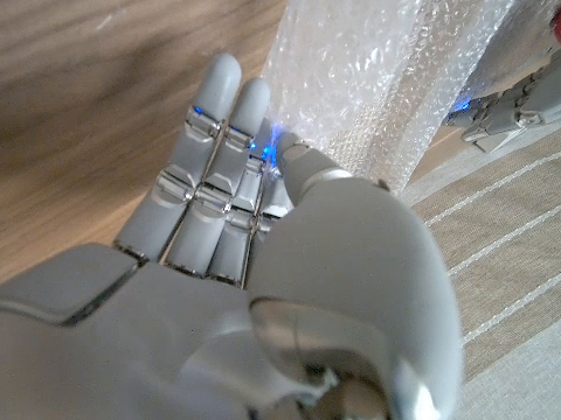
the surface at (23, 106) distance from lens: 10.7cm
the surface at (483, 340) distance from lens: 55.7cm
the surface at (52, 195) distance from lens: 14.5cm
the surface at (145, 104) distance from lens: 14.0cm
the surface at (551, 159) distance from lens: 73.6cm
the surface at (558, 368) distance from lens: 53.7cm
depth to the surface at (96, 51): 11.0cm
